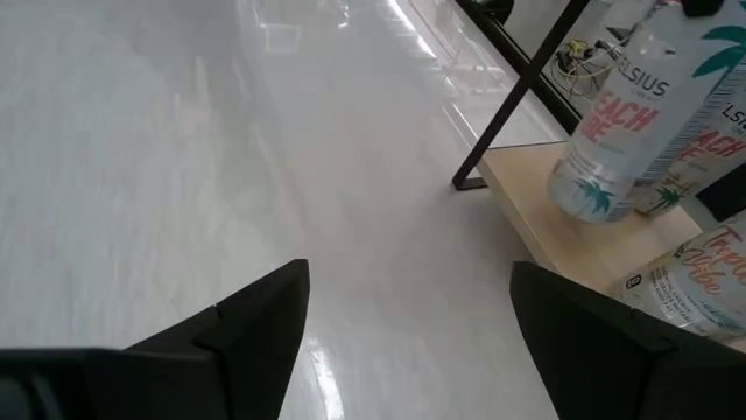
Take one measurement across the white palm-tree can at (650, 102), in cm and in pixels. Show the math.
Actual size ≈ 5.8 cm
Endpoints: (612, 72), (694, 137)
Apparent size = √((694 - 612)² + (137 - 72)²) = 105 px
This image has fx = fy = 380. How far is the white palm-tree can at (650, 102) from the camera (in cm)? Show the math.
Distance from the camera = focal length · actual size / apparent size = 380 · 5.8 / 105 = 21.0 cm
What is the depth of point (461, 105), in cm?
43.9
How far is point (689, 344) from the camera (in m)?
0.061
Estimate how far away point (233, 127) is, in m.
0.310
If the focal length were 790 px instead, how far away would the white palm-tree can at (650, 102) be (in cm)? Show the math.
Distance from the camera = focal length · actual size / apparent size = 790 · 5.8 / 105 = 43.6 cm
